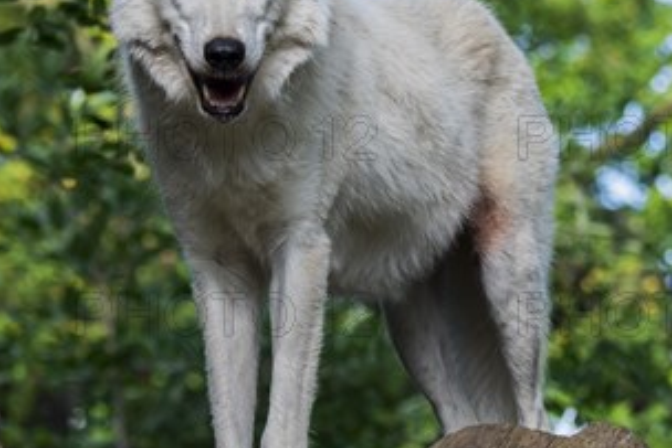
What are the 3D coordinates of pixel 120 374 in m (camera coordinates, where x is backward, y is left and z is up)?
(-21.82, 1.20, -0.84)

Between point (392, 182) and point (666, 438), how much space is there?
11.3 m

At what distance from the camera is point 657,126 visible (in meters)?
28.7

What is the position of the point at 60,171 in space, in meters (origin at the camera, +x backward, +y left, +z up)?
(-19.98, 1.41, 0.27)

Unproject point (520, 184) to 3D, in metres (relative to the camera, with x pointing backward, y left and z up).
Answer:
(-14.84, -0.70, 0.15)

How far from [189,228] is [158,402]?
8408 millimetres

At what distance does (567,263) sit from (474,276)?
26.6ft

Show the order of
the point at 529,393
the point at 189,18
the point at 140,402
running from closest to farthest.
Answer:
the point at 189,18 < the point at 529,393 < the point at 140,402

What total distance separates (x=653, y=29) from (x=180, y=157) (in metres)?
23.9

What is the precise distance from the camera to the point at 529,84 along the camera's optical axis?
15.4m

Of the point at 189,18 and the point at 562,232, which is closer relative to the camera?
the point at 189,18

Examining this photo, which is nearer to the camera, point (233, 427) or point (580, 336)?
point (233, 427)

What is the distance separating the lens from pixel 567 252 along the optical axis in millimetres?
23128

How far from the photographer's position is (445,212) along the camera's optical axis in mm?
14420

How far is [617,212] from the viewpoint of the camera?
83.3 ft

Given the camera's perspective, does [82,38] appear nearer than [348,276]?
No

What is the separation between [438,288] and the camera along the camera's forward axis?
49.6 feet

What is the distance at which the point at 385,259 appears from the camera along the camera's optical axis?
14301mm

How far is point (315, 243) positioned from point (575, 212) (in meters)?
10.6

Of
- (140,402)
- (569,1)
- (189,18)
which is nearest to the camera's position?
(189,18)

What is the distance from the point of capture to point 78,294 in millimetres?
21988

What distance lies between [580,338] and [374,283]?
27.4 feet

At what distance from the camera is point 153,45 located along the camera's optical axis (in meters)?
12.5
